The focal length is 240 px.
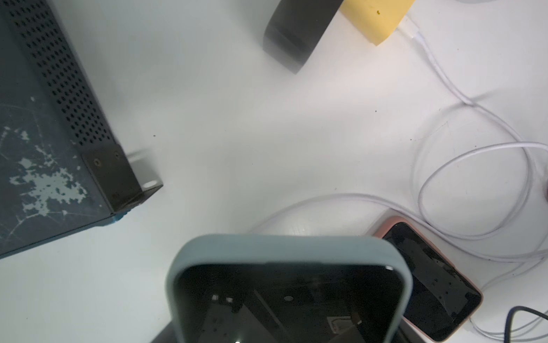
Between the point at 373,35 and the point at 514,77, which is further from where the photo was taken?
the point at 514,77

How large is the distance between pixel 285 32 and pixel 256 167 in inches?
3.96

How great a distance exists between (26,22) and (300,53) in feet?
0.547

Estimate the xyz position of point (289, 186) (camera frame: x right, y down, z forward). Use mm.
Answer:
(14, 13, 213)

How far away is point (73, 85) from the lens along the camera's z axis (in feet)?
0.564

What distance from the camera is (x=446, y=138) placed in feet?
0.701

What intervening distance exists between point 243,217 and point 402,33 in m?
0.200

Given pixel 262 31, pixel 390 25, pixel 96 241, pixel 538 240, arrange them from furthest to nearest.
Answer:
pixel 538 240
pixel 96 241
pixel 262 31
pixel 390 25

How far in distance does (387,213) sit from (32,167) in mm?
275

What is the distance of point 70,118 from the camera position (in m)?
0.159

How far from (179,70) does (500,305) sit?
0.406 m

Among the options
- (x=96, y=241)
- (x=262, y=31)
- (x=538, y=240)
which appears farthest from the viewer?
(x=538, y=240)

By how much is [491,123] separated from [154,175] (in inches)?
12.21

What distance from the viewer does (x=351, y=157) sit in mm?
212

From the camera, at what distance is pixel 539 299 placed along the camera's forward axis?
25.5 cm

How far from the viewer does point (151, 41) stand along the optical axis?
7.37 inches

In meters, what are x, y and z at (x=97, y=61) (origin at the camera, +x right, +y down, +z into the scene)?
(-0.133, -0.077, 0.188)

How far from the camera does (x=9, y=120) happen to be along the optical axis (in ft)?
0.486

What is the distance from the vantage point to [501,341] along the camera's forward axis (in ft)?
0.862

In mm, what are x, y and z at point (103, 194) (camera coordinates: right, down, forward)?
(-114, 15, 163)

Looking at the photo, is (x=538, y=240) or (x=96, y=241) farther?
(x=538, y=240)

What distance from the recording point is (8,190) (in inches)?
6.15

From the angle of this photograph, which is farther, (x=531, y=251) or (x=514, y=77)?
(x=531, y=251)
